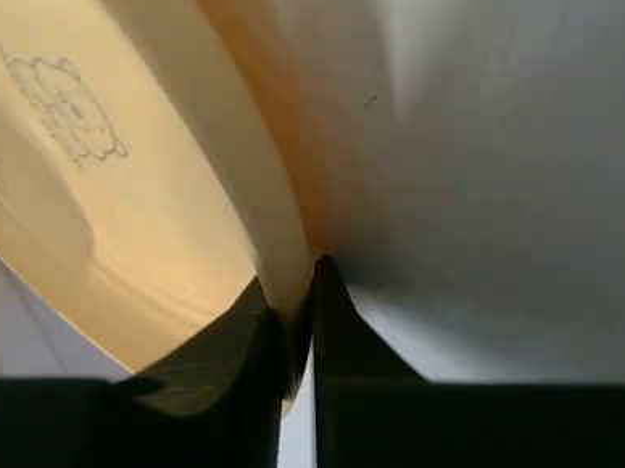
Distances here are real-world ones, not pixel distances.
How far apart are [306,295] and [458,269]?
0.03 metres

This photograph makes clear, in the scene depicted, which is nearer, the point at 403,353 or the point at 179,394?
the point at 179,394

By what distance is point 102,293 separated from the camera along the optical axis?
0.23 meters

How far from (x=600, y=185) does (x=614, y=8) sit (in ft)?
0.08

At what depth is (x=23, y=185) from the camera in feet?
0.73

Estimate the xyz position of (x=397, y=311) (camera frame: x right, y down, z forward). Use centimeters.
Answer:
(1.8, 1.6, 13.7)

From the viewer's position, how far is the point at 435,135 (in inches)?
3.92

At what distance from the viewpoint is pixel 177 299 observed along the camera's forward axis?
0.20 meters

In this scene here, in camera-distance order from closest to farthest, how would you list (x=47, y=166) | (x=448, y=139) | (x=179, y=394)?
1. (x=179, y=394)
2. (x=448, y=139)
3. (x=47, y=166)

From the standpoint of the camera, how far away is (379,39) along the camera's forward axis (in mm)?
97

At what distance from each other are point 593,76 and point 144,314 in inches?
6.96

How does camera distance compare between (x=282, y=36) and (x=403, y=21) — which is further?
(x=282, y=36)

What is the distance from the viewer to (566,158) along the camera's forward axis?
0.277 feet

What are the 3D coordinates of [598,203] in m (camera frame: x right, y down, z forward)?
(0.039, -0.004, 0.085)

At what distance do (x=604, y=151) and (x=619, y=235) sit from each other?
0.01 metres

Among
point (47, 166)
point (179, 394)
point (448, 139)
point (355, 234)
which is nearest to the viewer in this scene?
point (179, 394)

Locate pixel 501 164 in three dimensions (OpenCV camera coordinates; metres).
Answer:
(0.028, -0.010, 0.093)

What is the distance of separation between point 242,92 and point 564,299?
6.2 cm

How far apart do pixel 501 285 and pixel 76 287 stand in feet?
0.56

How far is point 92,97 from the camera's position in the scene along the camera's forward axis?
0.523ft

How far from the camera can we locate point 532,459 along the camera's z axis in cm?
3.2

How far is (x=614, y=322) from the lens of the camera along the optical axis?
95 mm
